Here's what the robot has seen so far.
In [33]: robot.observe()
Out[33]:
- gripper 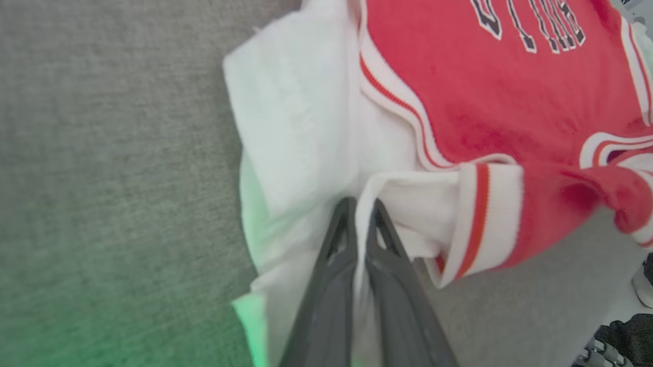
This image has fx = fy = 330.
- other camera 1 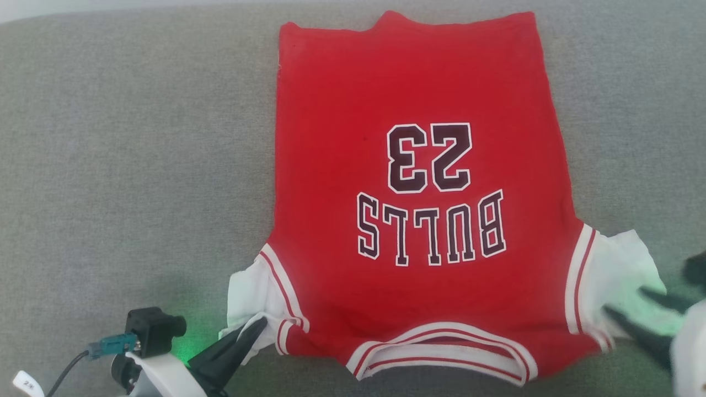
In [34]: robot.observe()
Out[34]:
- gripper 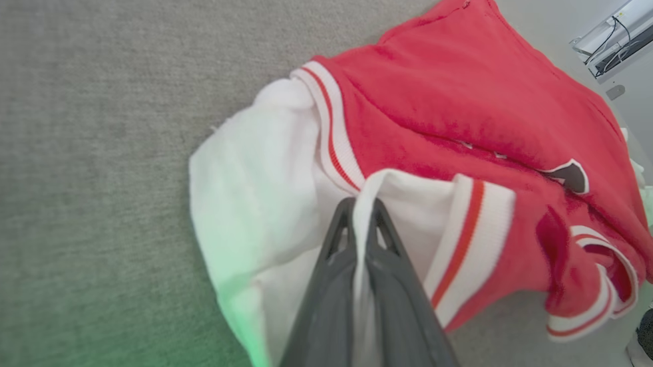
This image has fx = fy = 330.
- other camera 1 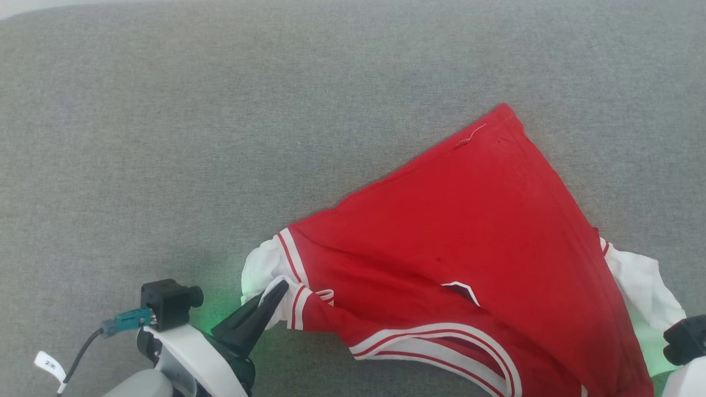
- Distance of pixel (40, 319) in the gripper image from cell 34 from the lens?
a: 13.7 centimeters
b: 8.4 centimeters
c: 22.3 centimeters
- b
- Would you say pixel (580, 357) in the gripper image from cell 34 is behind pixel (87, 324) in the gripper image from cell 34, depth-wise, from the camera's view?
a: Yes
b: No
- a
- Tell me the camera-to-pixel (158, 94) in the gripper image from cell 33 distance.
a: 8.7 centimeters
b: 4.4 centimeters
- a
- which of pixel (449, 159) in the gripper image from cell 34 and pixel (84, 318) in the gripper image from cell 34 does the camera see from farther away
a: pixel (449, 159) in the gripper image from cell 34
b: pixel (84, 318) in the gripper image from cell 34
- a
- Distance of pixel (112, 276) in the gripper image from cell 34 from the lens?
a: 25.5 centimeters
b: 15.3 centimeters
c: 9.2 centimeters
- c
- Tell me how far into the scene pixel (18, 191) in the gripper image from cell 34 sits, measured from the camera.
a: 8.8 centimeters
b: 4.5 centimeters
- a
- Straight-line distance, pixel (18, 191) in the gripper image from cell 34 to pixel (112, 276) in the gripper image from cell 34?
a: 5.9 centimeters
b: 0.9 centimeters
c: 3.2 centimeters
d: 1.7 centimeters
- c
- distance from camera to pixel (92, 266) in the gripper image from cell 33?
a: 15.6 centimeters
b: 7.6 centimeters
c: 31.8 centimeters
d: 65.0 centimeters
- b
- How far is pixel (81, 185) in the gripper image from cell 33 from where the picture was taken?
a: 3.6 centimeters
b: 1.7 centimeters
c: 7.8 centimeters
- c
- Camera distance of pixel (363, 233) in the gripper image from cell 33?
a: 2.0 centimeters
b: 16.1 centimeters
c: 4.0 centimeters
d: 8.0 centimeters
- d
